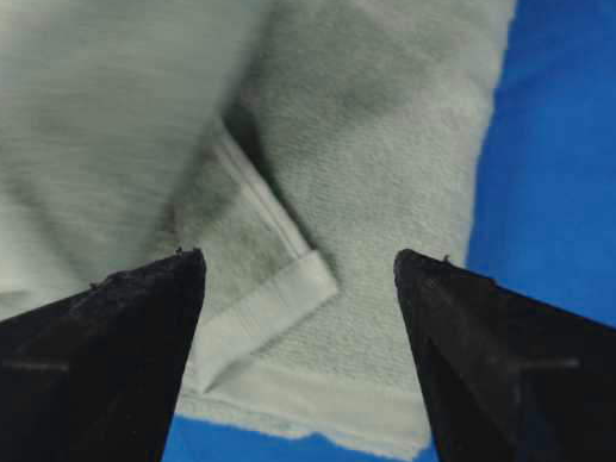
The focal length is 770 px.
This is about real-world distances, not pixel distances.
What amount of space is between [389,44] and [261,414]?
15.7 centimetres

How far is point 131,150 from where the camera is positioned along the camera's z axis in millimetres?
300

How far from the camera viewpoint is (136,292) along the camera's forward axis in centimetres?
11.8

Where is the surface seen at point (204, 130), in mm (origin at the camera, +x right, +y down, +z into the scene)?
(-41, -40, 305)

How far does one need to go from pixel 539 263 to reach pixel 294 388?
117mm

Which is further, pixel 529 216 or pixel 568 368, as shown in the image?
pixel 529 216

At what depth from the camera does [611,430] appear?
3.09 inches

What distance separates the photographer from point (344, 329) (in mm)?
292

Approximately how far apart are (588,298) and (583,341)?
0.794 feet

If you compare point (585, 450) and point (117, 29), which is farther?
point (117, 29)

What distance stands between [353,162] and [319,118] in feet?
0.08

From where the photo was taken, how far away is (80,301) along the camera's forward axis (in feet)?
0.37

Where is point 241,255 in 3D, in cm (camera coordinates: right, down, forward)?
(-2.5, 0.9, 29.3)

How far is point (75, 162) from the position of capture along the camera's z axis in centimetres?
29.6

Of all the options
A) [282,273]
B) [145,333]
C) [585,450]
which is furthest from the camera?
[282,273]

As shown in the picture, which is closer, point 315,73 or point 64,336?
point 64,336

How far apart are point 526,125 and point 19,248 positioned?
0.711 feet

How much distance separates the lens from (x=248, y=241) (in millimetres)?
294

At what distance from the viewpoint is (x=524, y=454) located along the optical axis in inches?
3.44

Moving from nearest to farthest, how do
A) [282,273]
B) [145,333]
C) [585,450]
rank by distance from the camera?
[585,450] < [145,333] < [282,273]

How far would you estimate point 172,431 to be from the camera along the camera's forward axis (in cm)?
31.7

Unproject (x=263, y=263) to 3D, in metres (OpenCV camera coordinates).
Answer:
(-0.017, 0.012, 0.292)

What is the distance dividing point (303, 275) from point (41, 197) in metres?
0.10
